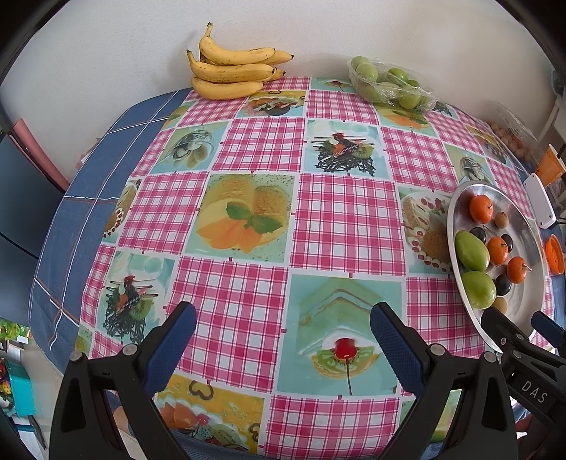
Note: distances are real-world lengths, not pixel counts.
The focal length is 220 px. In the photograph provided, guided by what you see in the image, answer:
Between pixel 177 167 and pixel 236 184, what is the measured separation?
116mm

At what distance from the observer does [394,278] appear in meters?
0.20

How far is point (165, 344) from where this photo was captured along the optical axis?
0.239 ft

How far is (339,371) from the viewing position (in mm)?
167

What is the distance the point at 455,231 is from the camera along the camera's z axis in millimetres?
208

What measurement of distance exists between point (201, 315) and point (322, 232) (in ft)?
0.50

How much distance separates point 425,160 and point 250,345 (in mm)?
341

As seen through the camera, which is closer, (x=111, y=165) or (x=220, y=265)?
(x=220, y=265)

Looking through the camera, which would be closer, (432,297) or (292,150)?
(432,297)

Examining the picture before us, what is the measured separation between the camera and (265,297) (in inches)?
8.02

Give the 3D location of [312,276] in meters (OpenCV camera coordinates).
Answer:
(0.030, 0.032, 0.209)

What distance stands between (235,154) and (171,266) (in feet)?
0.58

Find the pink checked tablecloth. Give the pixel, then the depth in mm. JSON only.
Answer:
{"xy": [248, 301], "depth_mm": 203}

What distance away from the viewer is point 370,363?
0.17 meters

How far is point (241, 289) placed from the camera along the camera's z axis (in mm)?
209

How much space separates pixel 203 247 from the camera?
0.761 feet

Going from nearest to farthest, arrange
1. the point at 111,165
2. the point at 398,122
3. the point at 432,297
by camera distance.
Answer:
the point at 432,297 < the point at 398,122 < the point at 111,165

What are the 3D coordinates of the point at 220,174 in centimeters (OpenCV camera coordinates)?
(-8.3, -9.3, 27.4)
